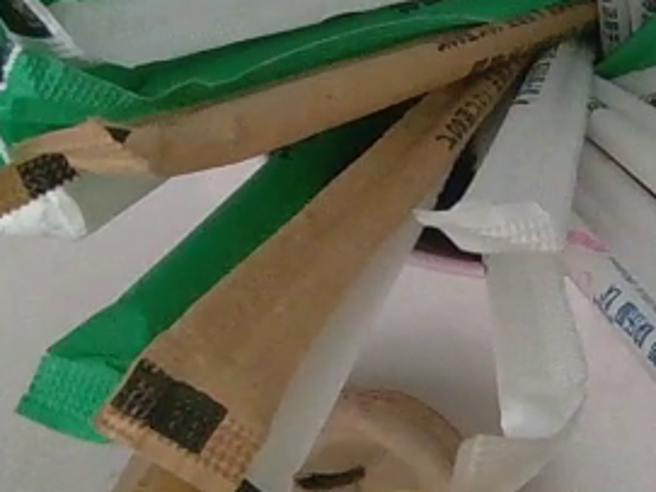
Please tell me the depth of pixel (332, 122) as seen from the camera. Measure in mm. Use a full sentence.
Relative to the camera, pixel (332, 122) sits at a depth of 124 mm.
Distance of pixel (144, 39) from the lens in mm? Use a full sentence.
Pixel (144, 39) appears at a camera distance of 111 mm.
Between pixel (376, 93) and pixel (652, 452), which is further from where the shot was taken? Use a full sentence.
Comparing pixel (652, 452) with pixel (376, 93), the object at greater depth is pixel (652, 452).
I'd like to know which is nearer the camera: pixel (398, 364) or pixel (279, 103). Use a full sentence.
Comparing pixel (398, 364) and pixel (279, 103), the smaller distance from the camera belongs to pixel (279, 103).
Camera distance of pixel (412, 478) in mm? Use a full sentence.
Pixel (412, 478) has a depth from the camera of 274 mm.
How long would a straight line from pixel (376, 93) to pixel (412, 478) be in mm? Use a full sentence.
The 3D distance between pixel (376, 93) and pixel (412, 478) comes to 168 mm.
